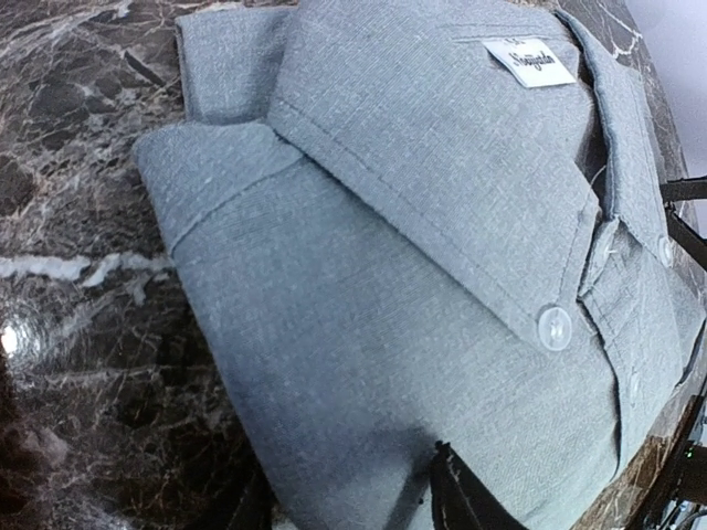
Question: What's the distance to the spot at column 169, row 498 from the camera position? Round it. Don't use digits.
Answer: Eight centimetres

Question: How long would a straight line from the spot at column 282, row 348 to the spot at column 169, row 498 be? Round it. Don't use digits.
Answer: Six centimetres

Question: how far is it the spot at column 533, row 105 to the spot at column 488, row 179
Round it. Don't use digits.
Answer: Three centimetres

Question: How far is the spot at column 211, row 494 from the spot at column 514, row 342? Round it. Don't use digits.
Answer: Nine centimetres

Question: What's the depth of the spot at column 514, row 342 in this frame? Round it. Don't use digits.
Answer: Nine centimetres

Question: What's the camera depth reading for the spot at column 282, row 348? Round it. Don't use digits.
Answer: Seven centimetres

